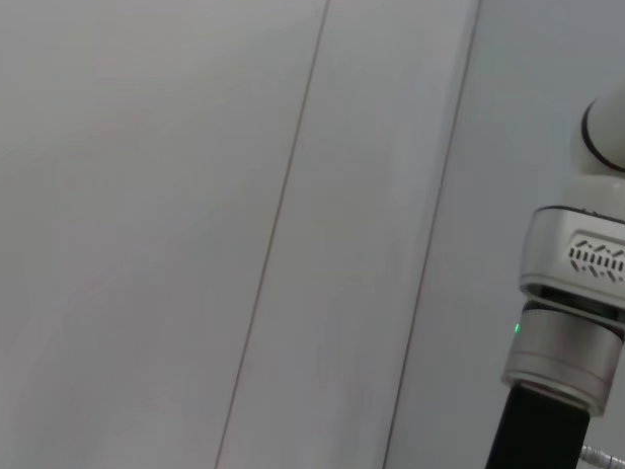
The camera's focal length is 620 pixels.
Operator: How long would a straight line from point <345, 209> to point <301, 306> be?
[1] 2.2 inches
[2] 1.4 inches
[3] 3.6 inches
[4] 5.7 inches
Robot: 4
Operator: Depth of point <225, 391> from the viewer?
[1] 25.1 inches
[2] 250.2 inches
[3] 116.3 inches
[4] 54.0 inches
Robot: 1
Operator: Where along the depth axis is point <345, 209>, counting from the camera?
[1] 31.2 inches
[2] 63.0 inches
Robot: 1
